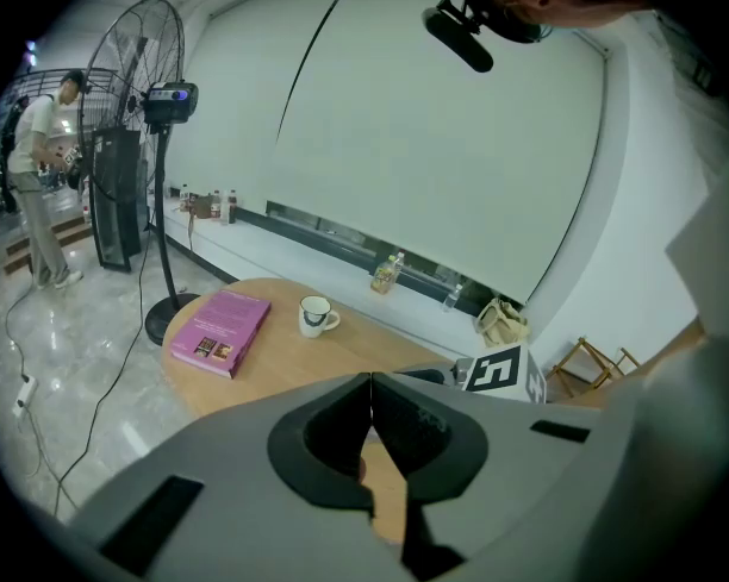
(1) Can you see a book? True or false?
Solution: true
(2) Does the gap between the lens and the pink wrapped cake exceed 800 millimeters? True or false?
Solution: not found
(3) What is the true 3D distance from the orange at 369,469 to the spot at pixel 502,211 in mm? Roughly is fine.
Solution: can't see any orange
